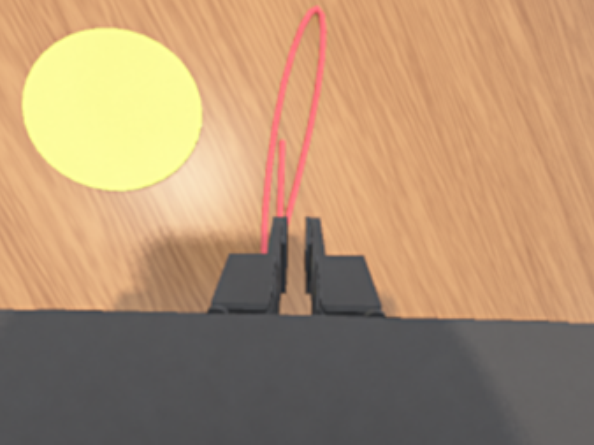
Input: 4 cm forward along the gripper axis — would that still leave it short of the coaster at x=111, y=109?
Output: yes
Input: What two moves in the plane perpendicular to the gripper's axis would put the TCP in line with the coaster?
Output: left: 10.0 cm and up: 4.3 cm
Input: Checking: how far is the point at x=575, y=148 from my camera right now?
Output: about 25.8 cm
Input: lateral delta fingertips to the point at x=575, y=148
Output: right: 22.5 cm
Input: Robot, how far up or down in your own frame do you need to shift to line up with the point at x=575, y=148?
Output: up: 0.4 cm
